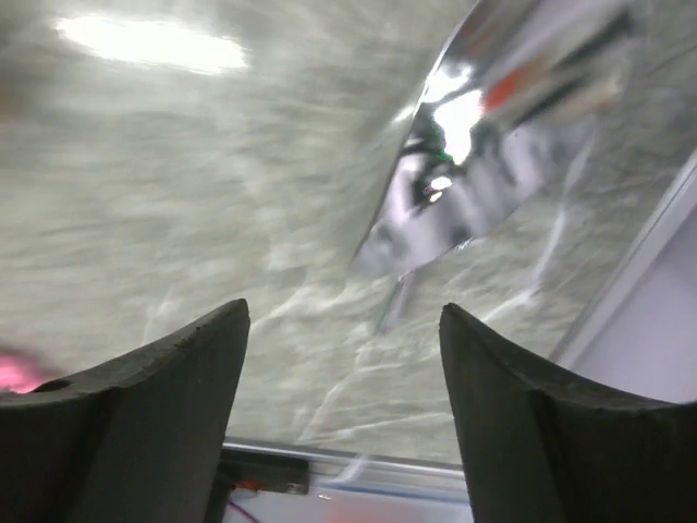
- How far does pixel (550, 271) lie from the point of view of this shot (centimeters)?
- About 20.4 centimeters.
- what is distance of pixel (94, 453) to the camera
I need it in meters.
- That's 0.066 meters.
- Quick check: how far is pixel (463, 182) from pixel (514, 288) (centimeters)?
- Looks like 7.0 centimeters.
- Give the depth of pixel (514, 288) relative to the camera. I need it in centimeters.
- Looks like 21.4 centimeters.
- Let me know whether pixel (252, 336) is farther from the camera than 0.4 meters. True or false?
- false
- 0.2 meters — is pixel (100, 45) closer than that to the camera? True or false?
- true
